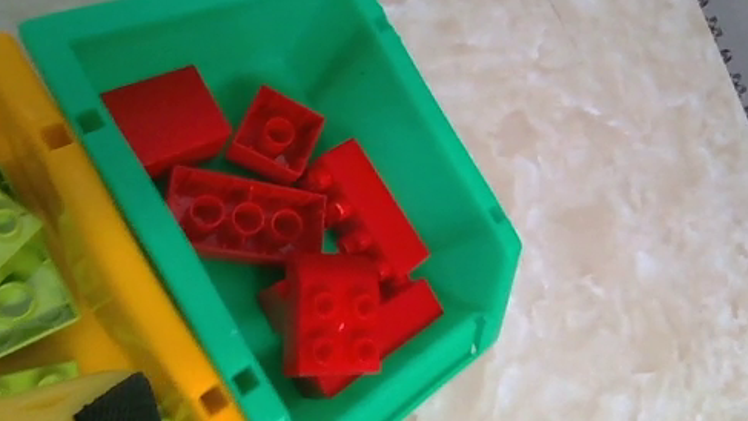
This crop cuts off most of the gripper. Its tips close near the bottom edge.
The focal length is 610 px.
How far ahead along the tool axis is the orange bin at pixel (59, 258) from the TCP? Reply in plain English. For the fingertips to be even with the orange bin at pixel (59, 258), the arm must advance 11.1 cm.
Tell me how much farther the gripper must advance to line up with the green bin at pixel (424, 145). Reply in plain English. Measured along the approach axis, the fingertips are short of the green bin at pixel (424, 145) by 16.2 cm.
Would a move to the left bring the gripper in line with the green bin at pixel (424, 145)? yes
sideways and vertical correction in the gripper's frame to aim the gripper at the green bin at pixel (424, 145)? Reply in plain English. To line the gripper up with the green bin at pixel (424, 145) in its own frame, it should move 1.1 cm to the left and 2.2 cm down.
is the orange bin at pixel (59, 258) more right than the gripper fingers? no
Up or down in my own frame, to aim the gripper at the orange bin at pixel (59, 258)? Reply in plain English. For pointing at the orange bin at pixel (59, 258), the required vertical shift in the end effector's frame is down.
